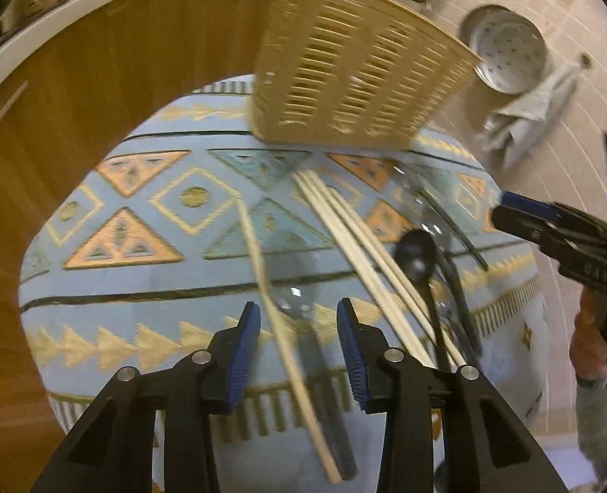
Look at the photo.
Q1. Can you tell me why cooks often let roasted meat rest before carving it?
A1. Resting helps the meat hold on to more of its juices when it is cut.

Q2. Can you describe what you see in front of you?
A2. I see spoons and pale sticks like chopsticks lying on a blue patterned surface, with a beige slotted basket behind them and a hand with another gripper at the right.

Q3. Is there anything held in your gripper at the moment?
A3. No, my fingers are open and don't appear to be holding anything.

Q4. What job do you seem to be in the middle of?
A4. Picking up or sorting utensils

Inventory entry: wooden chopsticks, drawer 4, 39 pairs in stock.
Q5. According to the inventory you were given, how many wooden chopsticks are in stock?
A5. 39 pairs

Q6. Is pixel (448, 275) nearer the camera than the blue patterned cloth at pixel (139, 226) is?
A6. No.

